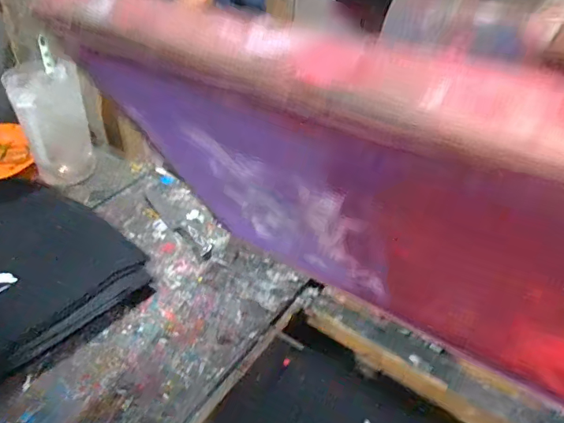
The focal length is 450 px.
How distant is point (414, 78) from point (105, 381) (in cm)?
53.7

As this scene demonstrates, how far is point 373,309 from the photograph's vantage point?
674mm

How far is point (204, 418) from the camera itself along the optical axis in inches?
21.36

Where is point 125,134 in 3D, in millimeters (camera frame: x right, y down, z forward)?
(-349, -170, 956)

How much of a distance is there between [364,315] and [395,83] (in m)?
0.505

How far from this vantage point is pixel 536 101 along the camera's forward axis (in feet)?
0.652

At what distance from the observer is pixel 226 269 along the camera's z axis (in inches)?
28.62

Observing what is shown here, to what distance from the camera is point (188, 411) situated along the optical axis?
0.549 meters

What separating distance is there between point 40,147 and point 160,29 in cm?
118.9

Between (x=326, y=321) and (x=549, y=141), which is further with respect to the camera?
(x=326, y=321)

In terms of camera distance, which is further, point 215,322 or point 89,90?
point 89,90

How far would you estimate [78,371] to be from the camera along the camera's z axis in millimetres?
564

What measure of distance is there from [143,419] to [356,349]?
304 mm

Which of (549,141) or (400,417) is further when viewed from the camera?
(400,417)

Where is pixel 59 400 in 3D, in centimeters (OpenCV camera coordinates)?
(-28.7, 24.4, 53.2)

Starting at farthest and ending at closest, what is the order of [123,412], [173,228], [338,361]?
[173,228] > [338,361] > [123,412]

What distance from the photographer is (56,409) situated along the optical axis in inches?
20.61

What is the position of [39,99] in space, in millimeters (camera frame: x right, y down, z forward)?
(-436, -200, 753)

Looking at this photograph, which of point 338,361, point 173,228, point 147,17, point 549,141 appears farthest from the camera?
point 147,17

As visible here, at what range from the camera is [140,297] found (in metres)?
0.668

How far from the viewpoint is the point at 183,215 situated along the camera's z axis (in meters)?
0.833

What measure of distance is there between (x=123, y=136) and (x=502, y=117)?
2.889 feet

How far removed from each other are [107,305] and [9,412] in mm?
188
